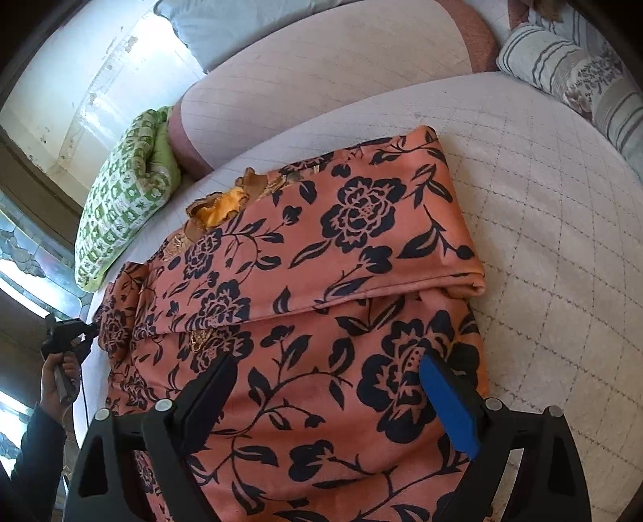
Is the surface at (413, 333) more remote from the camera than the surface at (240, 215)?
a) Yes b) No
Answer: b) No
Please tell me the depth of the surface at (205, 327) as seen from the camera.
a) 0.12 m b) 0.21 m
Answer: b) 0.21 m
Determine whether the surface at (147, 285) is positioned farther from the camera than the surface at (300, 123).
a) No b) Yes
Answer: a) No
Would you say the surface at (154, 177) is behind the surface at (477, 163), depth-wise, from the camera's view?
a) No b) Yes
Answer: b) Yes
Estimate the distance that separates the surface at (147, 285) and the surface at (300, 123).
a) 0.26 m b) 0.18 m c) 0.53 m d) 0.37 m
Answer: d) 0.37 m
